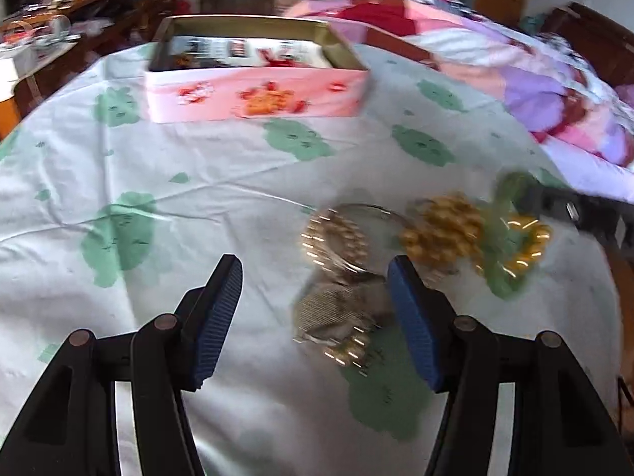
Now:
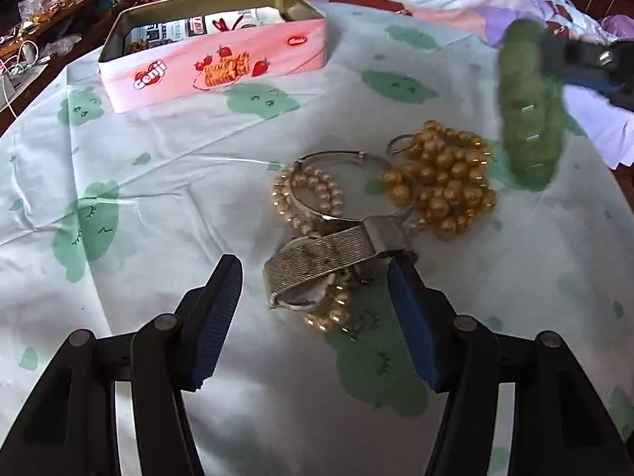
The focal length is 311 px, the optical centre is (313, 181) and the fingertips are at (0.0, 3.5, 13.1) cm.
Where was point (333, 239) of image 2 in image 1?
[359, 288]
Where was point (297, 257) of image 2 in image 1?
[325, 300]
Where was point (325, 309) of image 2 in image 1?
[343, 345]
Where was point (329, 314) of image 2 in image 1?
[346, 350]
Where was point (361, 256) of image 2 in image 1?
[384, 306]
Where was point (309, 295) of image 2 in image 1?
[331, 332]
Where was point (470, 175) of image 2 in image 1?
[478, 240]
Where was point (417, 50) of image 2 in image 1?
[443, 110]
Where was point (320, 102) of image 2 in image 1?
[352, 152]
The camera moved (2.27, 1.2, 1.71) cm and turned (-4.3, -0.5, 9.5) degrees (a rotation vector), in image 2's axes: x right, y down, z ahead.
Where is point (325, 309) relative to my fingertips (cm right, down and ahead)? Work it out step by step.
In image 1: (343, 345)
Lens distortion: too large to triangulate
Depth ≈ 11.4 cm
Right of the camera ≈ 0.5 cm
Down from the camera ≈ 5.0 cm
From the fingertips = (right, down, depth) - fingertips = (0.5, 5.0, 11.4) - (0.0, 3.5, 13.1) = (0.5, 1.5, -1.7) cm
Is that point where the fingertips would close? maybe
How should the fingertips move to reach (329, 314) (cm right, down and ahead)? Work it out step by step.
In image 1: (346, 350)
Lens distortion: too large to triangulate
Depth ≈ 11.4 cm
Right of the camera ≈ 0.7 cm
Down from the camera ≈ 5.2 cm
From the fingertips = (right, down, depth) - fingertips = (0.7, 5.2, 11.4) - (0.0, 3.5, 13.1) = (0.7, 1.7, -1.7) cm
Is that point where the fingertips would close? maybe
